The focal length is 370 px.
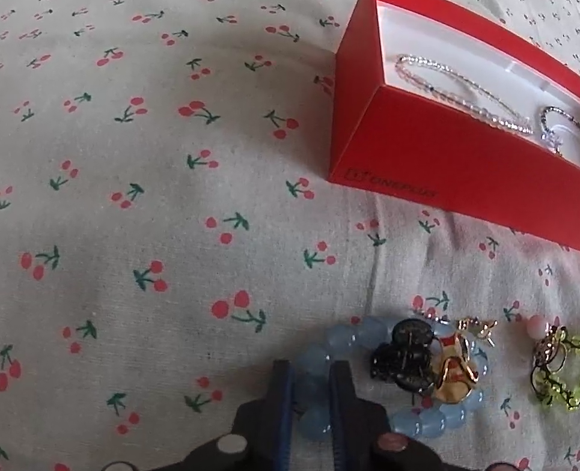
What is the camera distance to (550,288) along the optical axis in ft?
0.500

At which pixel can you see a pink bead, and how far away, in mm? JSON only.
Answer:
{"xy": [534, 327], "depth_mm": 142}

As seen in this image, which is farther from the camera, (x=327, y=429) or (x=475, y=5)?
(x=475, y=5)

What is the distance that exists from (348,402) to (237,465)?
0.113 feet

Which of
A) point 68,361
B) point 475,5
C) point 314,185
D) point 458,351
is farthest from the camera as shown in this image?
point 475,5

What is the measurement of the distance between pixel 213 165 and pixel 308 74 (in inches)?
2.87

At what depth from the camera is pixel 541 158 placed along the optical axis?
114mm

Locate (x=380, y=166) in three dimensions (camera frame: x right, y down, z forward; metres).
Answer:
(0.034, -0.027, 0.138)

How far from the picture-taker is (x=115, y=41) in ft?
0.536

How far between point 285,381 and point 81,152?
12.0cm

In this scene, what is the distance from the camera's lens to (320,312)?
0.418ft

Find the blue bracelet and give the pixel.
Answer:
(436, 422)

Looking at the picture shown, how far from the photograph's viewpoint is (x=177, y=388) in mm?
109

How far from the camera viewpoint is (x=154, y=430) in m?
0.101

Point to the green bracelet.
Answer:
[568,374]

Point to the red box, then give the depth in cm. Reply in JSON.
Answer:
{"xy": [475, 184], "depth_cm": 13.7}

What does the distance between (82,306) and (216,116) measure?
92 millimetres

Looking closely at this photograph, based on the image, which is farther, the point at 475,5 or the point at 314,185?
the point at 475,5

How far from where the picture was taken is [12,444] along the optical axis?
0.087 m

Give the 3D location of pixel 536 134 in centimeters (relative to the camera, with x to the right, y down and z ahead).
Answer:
(12.0, -5.4, 14.9)

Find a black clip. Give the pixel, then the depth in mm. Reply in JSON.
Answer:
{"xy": [401, 361], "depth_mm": 109}

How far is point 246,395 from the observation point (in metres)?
0.112

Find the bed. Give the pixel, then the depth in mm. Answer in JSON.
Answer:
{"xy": [83, 202], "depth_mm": 125}
